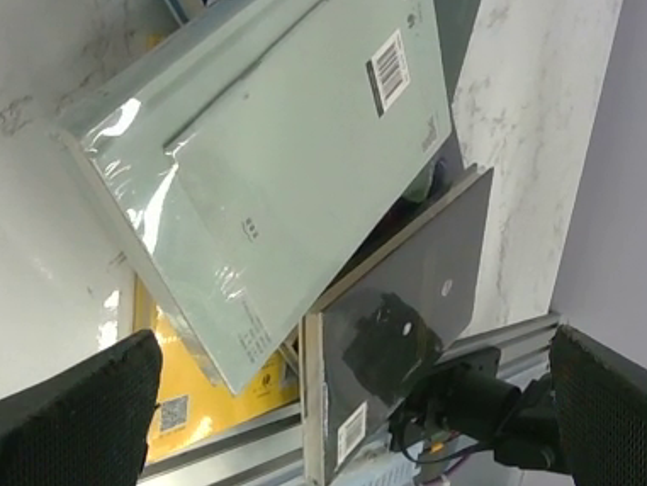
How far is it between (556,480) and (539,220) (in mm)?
386

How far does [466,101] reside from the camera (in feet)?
1.809

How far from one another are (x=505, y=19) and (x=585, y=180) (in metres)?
0.362

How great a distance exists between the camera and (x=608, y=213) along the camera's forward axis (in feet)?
2.755

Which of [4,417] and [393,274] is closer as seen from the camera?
[4,417]

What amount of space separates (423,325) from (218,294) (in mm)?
232

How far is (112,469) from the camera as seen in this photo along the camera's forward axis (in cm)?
12.2

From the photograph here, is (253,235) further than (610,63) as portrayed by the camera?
No

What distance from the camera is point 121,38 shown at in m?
0.300

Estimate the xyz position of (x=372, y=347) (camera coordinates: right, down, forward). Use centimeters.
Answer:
(3.1, 6.6, 41.7)

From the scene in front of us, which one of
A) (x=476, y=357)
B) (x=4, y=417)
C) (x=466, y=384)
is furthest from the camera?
(x=476, y=357)

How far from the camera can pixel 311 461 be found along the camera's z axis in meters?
0.424

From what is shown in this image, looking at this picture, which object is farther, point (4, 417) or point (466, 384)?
point (466, 384)

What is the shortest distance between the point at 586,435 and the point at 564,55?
64.5 centimetres

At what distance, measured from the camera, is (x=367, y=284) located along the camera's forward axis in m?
0.383

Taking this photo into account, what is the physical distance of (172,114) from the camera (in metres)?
0.238

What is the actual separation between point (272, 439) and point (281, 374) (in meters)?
0.063

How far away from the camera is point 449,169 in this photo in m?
0.507

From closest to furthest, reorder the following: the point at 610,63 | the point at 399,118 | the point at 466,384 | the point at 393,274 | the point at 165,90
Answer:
1. the point at 165,90
2. the point at 399,118
3. the point at 393,274
4. the point at 466,384
5. the point at 610,63

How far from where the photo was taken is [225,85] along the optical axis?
0.254m

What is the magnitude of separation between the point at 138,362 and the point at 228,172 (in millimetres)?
139

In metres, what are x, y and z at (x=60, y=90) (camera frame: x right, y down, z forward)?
(-0.110, -0.064, 0.285)

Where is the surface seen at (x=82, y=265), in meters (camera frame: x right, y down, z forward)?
(-0.111, 0.011, 0.312)
